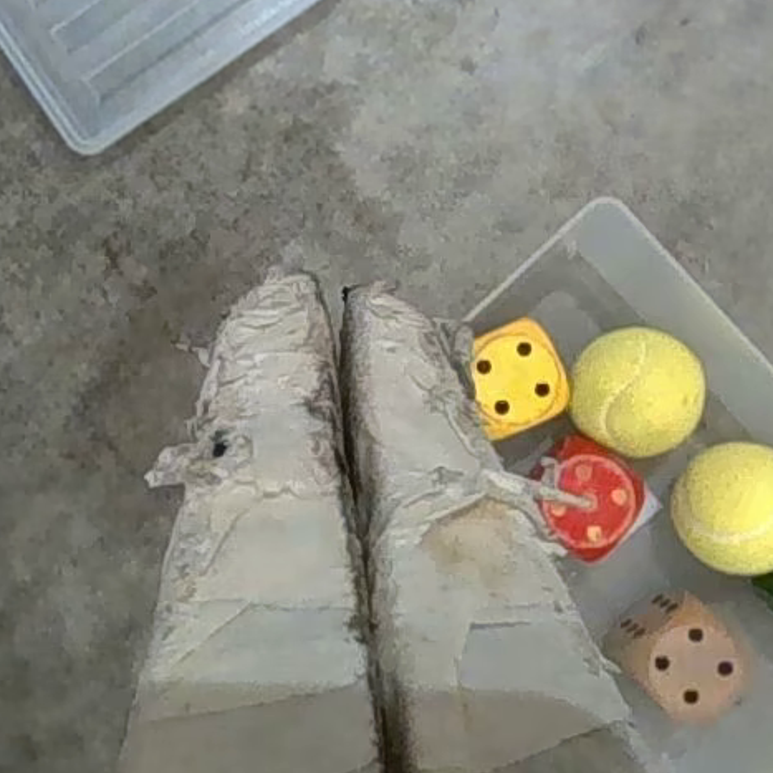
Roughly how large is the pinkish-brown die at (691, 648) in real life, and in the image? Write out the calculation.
True size ≈ 4.9 cm
Opposite edges: (647, 691), (720, 621)
Size in pixels = √((720 − 647)² + (691 − 621)²) = 101 px
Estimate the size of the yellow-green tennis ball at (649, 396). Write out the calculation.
True size ≈ 6.3 cm
Opposite edges: (577, 361), (698, 421)
Size in pixels = √((698 − 577)² + (421 − 361)²) = 135 px
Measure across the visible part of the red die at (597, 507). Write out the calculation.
True size ≈ 5.2 cm
Opposite edges: (549, 459), (627, 536)
Size in pixels = √((627 − 549)² + (536 − 459)²) = 110 px
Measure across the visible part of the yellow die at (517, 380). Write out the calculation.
True size ≈ 5.0 cm
Opposite edges: (497, 330), (535, 425)
Size in pixels = √((535 − 497)² + (425 − 330)²) = 102 px
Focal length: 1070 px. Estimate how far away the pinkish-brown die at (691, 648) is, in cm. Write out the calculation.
Depth = focal length × true size / size in pixels = 1070 × 4.9 / 101 = 51.9 cm
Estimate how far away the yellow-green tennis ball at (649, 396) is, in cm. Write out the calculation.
Depth = focal length × true size / size in pixels = 1070 × 6.3 / 135 = 49.9 cm
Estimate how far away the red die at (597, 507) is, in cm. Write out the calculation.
Depth = focal length × true size / size in pixels = 1070 × 5.2 / 110 = 50.6 cm
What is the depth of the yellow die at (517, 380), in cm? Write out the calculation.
Depth = focal length × true size / size in pixels = 1070 × 5.0 / 102 = 52.5 cm
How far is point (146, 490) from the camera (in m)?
0.58
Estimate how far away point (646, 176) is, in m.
0.57
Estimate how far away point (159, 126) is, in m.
0.58
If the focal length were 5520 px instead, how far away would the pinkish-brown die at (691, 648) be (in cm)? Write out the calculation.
Depth = focal length × true size / size in pixels = 5520 × 4.9 / 101 = 267.8 cm
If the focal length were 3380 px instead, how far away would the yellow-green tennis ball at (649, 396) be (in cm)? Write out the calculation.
Depth = focal length × true size / size in pixels = 3380 × 6.3 / 135 = 157.7 cm
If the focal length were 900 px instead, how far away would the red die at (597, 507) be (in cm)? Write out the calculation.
Depth = focal length × true size / size in pixels = 900 × 5.2 / 110 = 42.5 cm
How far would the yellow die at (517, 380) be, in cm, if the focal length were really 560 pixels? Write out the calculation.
Depth = focal length × true size / size in pixels = 560 × 5.0 / 102 = 27.5 cm
